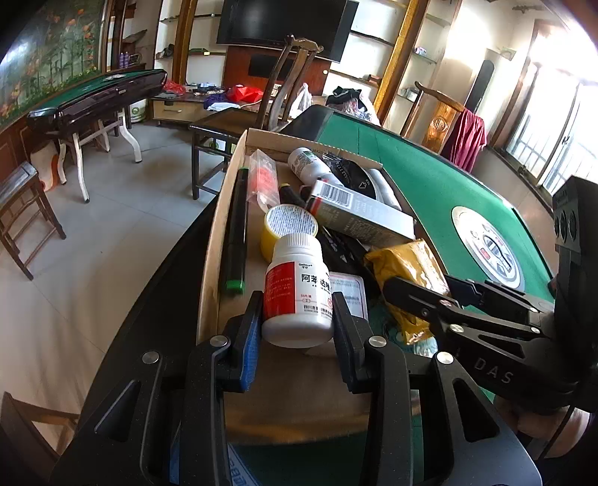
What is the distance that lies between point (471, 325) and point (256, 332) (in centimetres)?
10.6

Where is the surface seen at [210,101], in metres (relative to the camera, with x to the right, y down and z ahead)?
(-0.786, -1.299, 1.706)

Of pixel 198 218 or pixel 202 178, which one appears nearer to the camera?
pixel 198 218

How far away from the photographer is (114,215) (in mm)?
1082

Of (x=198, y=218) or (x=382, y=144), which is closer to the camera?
(x=198, y=218)

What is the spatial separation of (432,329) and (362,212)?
4.01 inches

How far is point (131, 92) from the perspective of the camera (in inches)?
35.52

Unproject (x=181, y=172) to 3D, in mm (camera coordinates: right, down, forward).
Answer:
(-833, -518, 1468)

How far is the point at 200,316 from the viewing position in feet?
0.34

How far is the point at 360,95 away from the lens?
4.909 ft

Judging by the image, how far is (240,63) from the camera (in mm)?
1783

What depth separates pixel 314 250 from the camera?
0.12 metres

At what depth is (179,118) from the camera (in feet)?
6.08

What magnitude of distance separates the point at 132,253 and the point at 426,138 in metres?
1.76

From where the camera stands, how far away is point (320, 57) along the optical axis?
5.078 feet

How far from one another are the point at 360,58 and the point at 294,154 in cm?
216.9

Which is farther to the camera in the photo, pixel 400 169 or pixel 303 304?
pixel 400 169

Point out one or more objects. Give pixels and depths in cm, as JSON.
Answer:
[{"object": "green table", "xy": [441, 187], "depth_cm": 44.1}, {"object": "white pill bottle", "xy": [295, 292], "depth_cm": 9.7}, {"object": "long black pen", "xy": [237, 228], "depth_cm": 17.9}]
